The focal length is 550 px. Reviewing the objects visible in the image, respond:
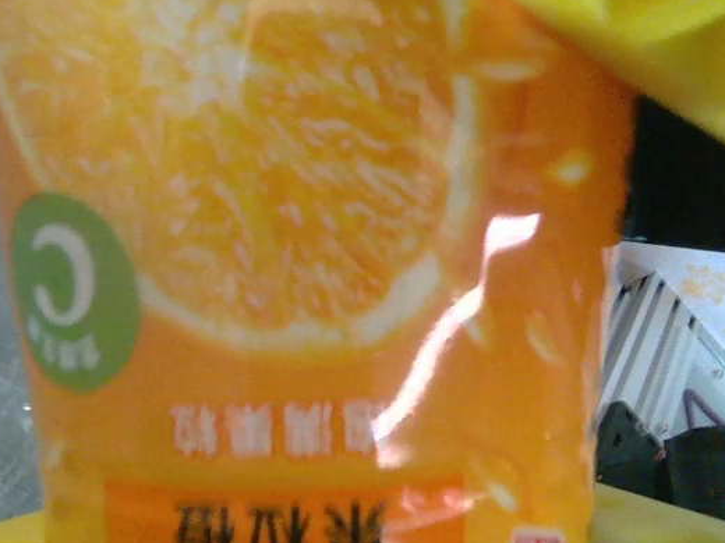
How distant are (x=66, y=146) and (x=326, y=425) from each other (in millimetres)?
38

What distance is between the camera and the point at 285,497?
0.05 metres

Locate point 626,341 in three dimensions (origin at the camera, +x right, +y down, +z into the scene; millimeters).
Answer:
(282, 76, 599)

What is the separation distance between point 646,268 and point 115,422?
738 mm

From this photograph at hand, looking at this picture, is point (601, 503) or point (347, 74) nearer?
point (347, 74)

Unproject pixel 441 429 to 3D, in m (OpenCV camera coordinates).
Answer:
(0.008, 0.016, 0.055)

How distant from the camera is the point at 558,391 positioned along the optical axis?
0.06 m

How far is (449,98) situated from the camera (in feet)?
0.18

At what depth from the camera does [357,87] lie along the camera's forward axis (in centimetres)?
5.4

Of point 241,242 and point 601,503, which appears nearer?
point 241,242

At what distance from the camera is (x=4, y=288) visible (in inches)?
11.75

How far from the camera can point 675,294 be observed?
2.260ft

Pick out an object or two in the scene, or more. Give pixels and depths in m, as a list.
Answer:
- orange label [306,309]: 0.053 m

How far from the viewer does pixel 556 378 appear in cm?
6.1

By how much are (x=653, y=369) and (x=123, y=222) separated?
0.65 metres

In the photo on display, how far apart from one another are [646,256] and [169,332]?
728 millimetres

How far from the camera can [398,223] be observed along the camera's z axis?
0.06 meters
